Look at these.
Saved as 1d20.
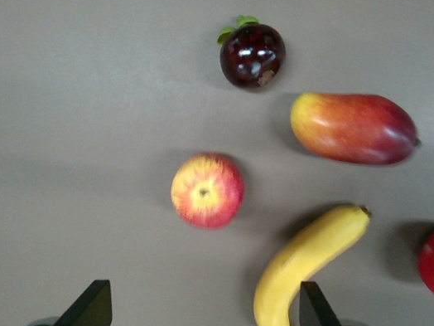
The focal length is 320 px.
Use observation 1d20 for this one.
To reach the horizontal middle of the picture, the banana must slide left.
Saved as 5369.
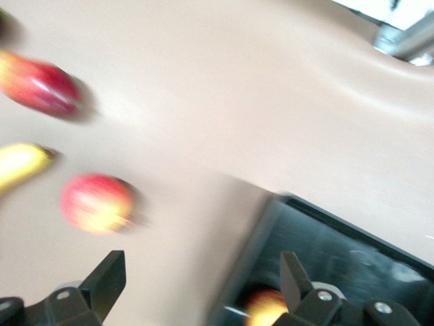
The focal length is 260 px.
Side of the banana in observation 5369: left.
